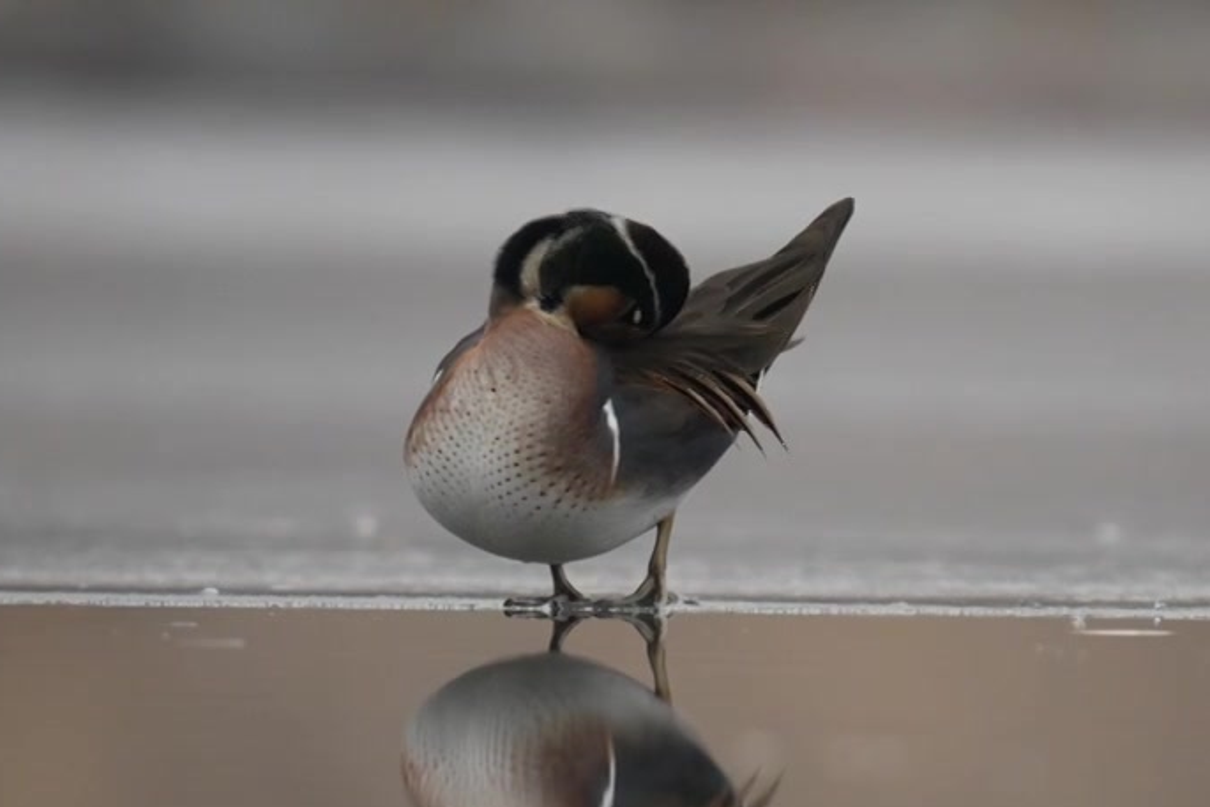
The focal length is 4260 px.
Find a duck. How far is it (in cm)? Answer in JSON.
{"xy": [603, 389], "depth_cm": 202.8}
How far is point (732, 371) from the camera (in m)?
2.094
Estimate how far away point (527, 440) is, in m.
2.013
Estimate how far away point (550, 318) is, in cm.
204.0
